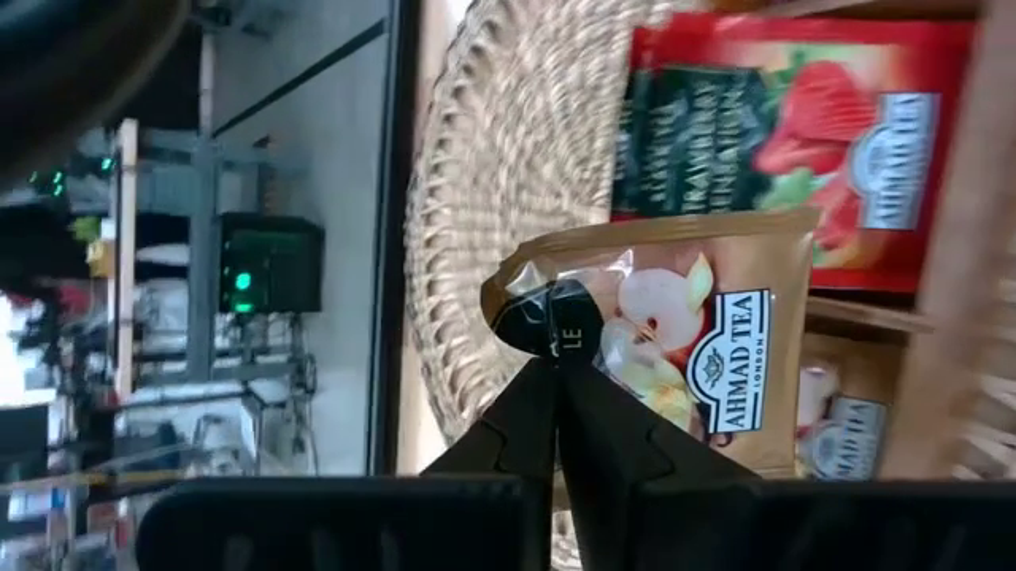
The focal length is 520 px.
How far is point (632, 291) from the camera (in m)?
0.10
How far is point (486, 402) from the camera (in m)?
0.31
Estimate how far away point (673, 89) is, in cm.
13.0
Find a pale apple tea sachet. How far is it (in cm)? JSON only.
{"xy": [661, 298], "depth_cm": 10.3}
